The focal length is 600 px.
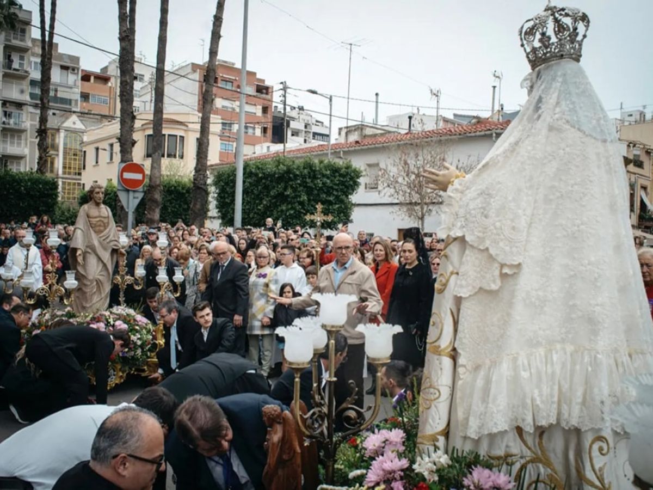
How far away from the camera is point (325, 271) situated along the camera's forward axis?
6406mm

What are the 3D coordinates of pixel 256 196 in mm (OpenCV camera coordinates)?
(-3074, -2100, 25953)

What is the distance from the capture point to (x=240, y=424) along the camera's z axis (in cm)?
380

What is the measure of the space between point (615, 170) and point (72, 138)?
66169 millimetres

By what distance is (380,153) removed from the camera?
28766 mm

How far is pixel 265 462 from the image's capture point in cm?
379

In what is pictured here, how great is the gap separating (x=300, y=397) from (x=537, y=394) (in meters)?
2.29

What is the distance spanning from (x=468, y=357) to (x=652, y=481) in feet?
4.06

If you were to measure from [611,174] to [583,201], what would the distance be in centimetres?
20

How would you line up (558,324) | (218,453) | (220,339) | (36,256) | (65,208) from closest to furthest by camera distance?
1. (558,324)
2. (218,453)
3. (220,339)
4. (36,256)
5. (65,208)

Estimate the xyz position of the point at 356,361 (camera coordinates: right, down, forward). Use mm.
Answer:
(310, 1193, 6109)

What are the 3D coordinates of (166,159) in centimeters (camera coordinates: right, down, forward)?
(-1106, -594, 4122)

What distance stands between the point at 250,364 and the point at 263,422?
52.7 inches

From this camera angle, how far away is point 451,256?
302cm

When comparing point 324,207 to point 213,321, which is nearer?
point 213,321

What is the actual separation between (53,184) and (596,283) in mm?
27271

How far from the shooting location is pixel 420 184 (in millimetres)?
22219

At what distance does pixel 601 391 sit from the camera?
8.61 ft

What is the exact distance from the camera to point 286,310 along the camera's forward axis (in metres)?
8.29

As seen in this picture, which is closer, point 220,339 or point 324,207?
point 220,339

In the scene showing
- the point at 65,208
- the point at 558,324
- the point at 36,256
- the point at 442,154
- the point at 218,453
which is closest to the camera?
the point at 558,324

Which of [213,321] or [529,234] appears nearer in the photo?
[529,234]

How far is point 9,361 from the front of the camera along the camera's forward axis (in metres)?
6.15
